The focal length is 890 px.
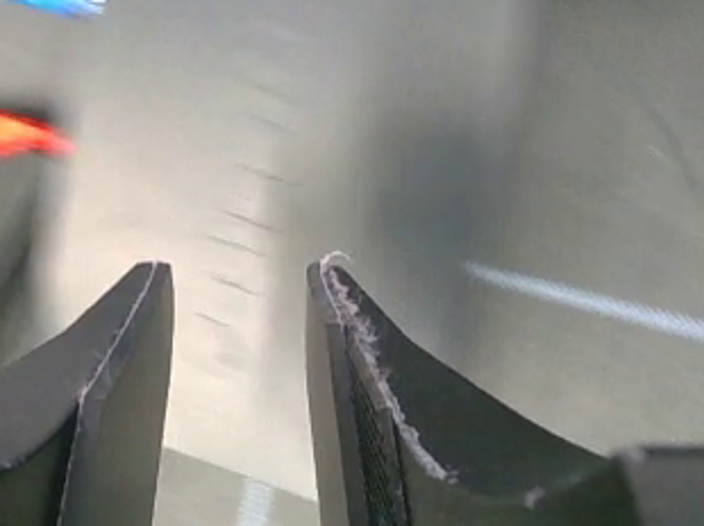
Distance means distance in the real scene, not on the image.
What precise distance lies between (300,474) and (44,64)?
0.12 metres

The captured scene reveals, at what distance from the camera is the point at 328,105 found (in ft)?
0.61

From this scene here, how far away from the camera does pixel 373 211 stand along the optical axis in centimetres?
18.8

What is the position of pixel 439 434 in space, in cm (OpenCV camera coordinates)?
(0.7, 1.5, 8.2)

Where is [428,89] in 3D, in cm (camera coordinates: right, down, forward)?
(1.5, -3.5, 18.1)

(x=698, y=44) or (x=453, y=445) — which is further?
(x=698, y=44)

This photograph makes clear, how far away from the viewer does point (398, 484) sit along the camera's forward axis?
65mm

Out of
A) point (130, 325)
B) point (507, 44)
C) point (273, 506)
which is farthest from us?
point (273, 506)

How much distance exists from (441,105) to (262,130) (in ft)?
0.13

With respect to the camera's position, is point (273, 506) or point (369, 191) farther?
point (273, 506)

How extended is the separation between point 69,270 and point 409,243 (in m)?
0.08

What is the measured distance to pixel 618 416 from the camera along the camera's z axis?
0.21m

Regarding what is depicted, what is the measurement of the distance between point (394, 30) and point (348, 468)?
0.11m

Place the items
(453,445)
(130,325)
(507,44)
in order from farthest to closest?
1. (507,44)
2. (130,325)
3. (453,445)

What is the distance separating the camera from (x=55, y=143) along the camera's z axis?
0.22 meters

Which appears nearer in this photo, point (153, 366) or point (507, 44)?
point (153, 366)

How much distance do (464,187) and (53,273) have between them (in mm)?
100

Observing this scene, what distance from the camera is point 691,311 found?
0.663 feet

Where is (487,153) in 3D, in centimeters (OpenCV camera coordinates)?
(2.7, -2.2, 18.2)

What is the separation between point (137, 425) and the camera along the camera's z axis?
107 millimetres

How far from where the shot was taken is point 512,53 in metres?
0.18

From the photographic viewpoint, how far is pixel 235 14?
18.8 cm
